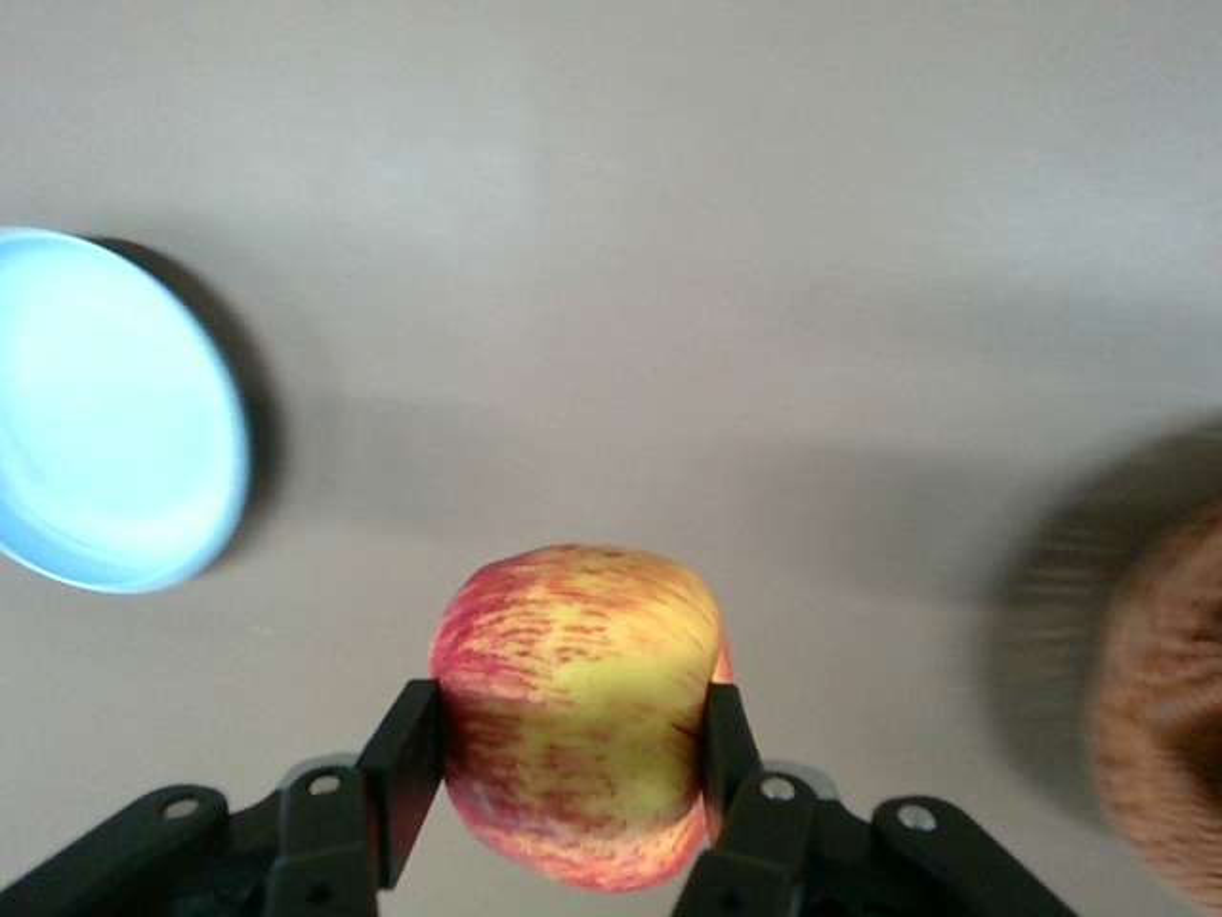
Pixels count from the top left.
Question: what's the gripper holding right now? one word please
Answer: apple

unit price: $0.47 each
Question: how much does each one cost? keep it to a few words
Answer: $0.47 each

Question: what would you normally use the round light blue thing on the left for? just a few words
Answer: holding or serving food

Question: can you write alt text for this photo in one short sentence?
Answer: a black robot gripper holds a red and yellow fruit above a plain grey surface.

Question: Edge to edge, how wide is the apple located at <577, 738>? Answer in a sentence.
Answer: The apple located at <577, 738> is approximately 5.0 cm in width.

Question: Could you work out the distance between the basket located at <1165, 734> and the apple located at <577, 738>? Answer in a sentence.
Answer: The distance from the basket located at <1165, 734> to the apple located at <577, 738> is 35.6 cm.

